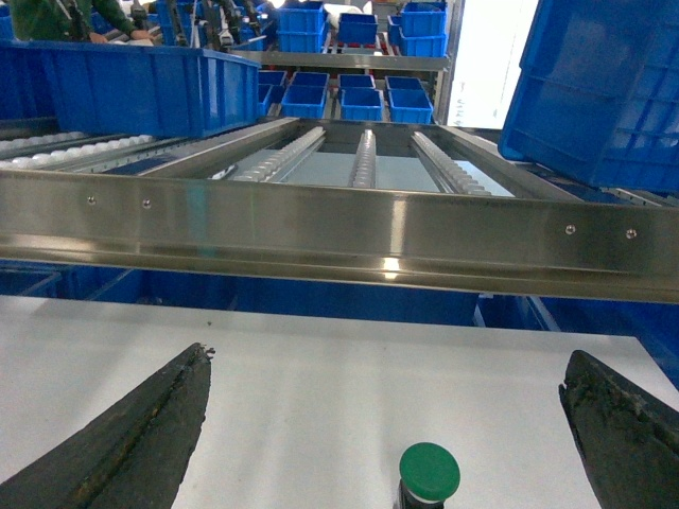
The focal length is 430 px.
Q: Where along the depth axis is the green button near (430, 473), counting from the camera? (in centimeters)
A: 26.6 cm
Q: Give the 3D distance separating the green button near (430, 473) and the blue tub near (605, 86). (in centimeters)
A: 45.1 cm
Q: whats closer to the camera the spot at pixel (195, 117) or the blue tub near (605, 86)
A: the blue tub near (605, 86)
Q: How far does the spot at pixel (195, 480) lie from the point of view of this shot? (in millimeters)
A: 332 mm
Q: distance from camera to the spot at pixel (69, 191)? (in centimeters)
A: 41.4 cm
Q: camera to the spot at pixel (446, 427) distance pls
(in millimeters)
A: 380 mm
